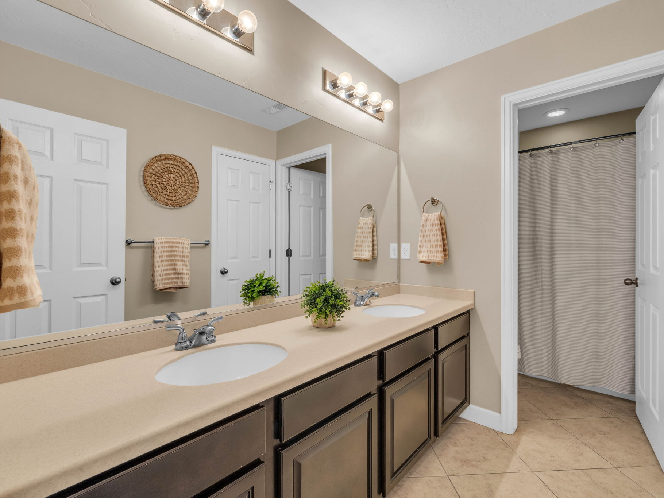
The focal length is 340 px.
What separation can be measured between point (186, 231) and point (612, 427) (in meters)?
2.71

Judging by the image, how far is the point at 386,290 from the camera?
239 cm

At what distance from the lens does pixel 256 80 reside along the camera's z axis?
1.55 m

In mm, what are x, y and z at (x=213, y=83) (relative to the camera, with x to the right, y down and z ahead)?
(-490, -689, 1405)

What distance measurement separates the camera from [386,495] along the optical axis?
4.56 ft

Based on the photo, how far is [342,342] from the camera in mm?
1287

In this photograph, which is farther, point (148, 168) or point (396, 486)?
point (396, 486)

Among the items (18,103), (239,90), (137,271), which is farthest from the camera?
(239,90)

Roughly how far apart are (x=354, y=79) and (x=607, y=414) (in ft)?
9.12

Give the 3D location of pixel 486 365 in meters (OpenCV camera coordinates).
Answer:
(0.99, 0.74, 2.12)

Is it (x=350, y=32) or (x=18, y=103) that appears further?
(x=350, y=32)

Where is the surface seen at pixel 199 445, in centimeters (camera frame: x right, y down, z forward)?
(-30, 44, 77)

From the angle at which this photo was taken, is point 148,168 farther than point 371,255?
No

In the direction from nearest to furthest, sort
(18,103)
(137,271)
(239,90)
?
(18,103), (137,271), (239,90)

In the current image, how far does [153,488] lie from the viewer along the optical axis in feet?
2.28

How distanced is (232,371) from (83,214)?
710 mm

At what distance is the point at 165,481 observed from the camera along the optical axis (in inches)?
28.1

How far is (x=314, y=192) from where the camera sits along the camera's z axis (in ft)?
6.23

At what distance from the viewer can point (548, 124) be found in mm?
2814

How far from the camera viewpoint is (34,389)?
0.89 metres

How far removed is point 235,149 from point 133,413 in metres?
1.08

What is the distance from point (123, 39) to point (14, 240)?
88 centimetres

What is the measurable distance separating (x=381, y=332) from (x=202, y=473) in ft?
2.77
